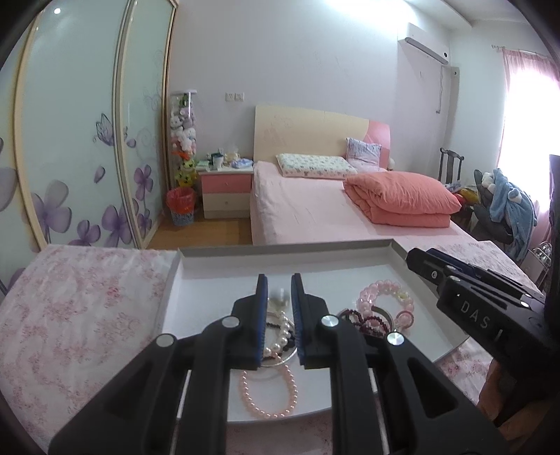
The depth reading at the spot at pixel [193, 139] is 171.3 cm.
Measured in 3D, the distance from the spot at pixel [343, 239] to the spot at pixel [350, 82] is 181.4 cm.
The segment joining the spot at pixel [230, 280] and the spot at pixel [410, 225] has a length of 117.8 cm.
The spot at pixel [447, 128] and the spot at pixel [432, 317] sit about 326.5 cm from each other.
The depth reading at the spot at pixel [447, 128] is 210.2 cm.
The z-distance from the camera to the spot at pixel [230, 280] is 26.0 cm.
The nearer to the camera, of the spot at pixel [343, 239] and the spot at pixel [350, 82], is the spot at pixel [343, 239].
